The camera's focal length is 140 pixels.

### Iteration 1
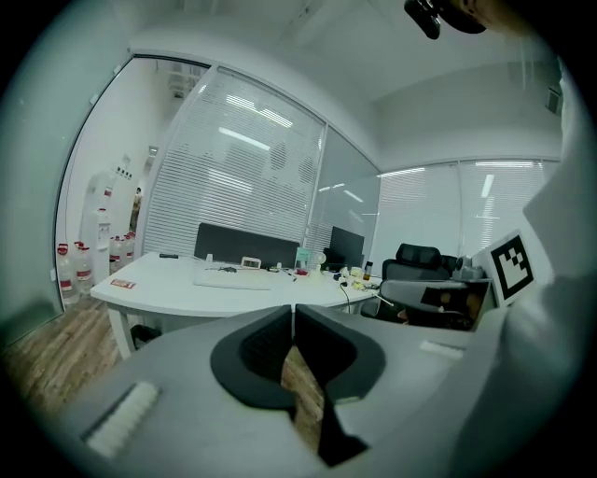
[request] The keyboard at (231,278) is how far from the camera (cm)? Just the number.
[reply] 64

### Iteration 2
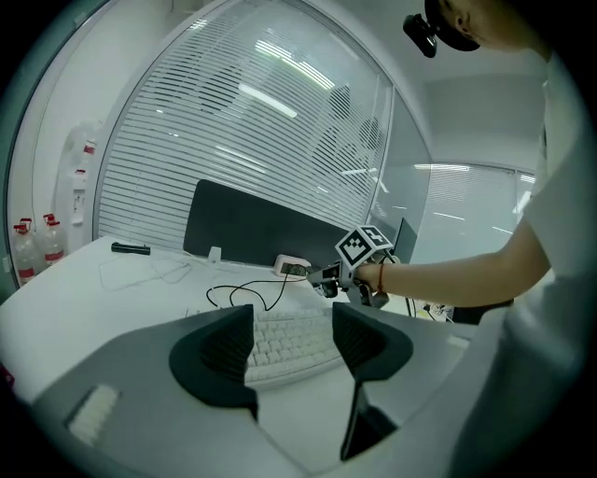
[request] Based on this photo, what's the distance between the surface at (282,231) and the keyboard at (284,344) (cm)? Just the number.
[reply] 38
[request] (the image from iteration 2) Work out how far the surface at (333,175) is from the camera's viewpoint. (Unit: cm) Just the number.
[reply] 65
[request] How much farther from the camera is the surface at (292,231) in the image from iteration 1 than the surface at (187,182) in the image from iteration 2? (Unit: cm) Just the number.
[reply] 89
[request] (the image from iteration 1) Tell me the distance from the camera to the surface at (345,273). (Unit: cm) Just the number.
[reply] 143
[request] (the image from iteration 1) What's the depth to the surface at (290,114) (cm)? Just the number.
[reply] 112
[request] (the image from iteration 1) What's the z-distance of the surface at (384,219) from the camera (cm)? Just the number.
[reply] 197
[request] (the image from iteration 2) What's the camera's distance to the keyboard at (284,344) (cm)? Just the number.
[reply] 20
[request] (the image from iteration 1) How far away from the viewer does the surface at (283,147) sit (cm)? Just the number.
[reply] 113
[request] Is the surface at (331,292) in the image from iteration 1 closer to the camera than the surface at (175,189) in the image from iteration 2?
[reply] no
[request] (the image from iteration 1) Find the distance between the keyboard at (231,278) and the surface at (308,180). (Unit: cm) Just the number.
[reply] 109
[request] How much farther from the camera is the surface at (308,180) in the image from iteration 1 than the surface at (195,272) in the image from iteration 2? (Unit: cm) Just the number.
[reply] 97
